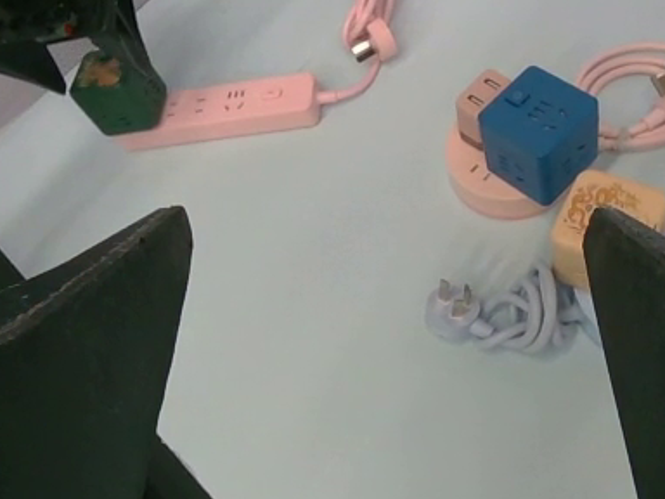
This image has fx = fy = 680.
<question>Estimate, in the real 3D scene, the distance from the point at 274,130 to the point at 458,392. A rough figure will do.</question>
<answer>12 inches.</answer>
<question>What is the distance between the point at 350,291 and the point at 650,174, measured point to point? A rough figure will do.</question>
<answer>9 inches.</answer>
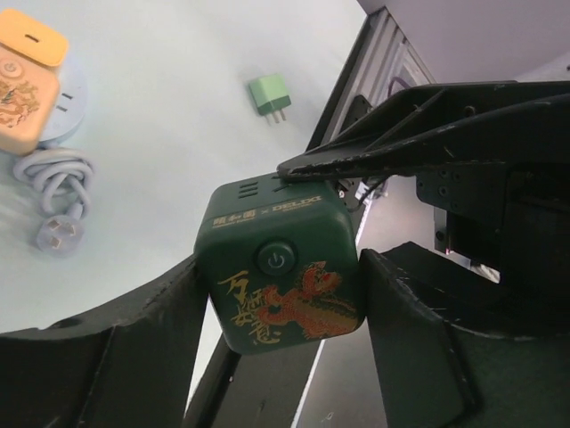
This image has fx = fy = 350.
<question>Estimate, in the real 3D scene, the distance from the point at 349,235 to the point at 197,53. A rough figure will do.</question>
<answer>15 inches.</answer>
<question>What is the distance between the point at 134,337 and the point at 533,157, measured point to point? A rough figure will do.</question>
<answer>5 inches.</answer>
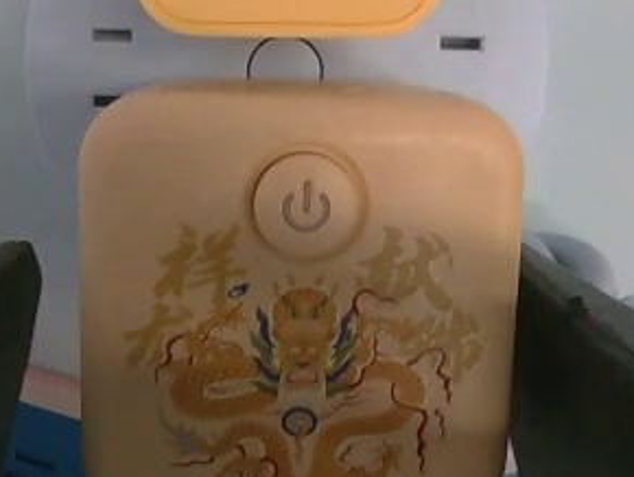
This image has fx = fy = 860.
<question>Estimate, in the real 3D scene, the distance from the point at 254,467 to the point at 357,296. A rough figure will do.</question>
<answer>1 inch.</answer>
<question>What is the distance between the point at 558,79 and the point at 488,263, measured point to point? A rough figure will do.</question>
<answer>4 inches.</answer>
